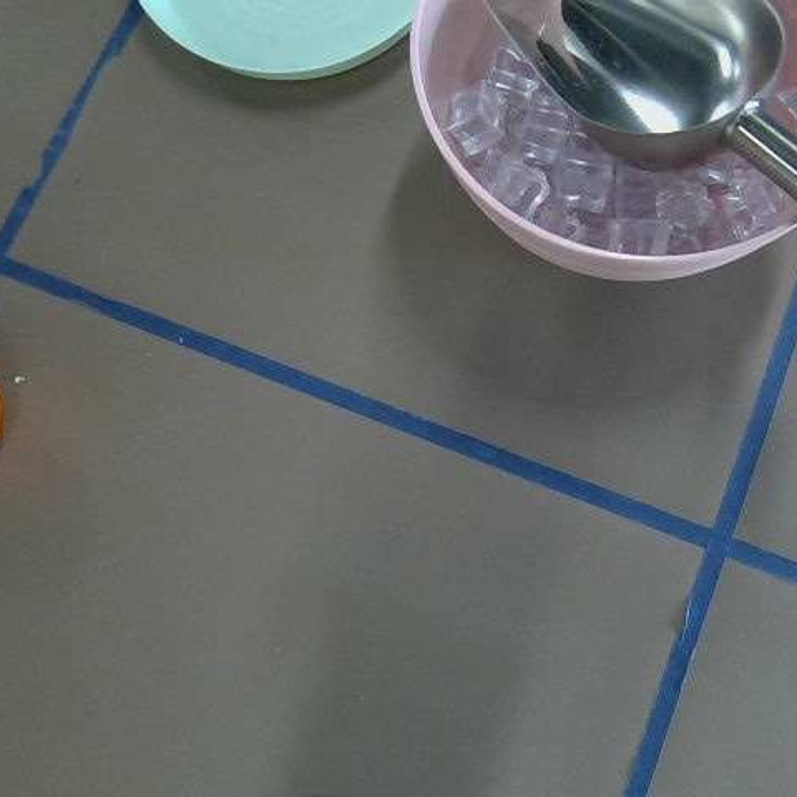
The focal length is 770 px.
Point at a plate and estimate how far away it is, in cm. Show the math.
Position in the image: (274, 40)
Opposite edges: (175, 39), (397, 39)
Apparent size = 397 − 175 = 222 px
Actual size ≈ 12.0 cm
Depth = focal length × actual size / apparent size = 770 × 12.0 / 222 = 41.6 cm
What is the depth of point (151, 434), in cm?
38.1
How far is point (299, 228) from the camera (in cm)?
40.2
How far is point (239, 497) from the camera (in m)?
0.37
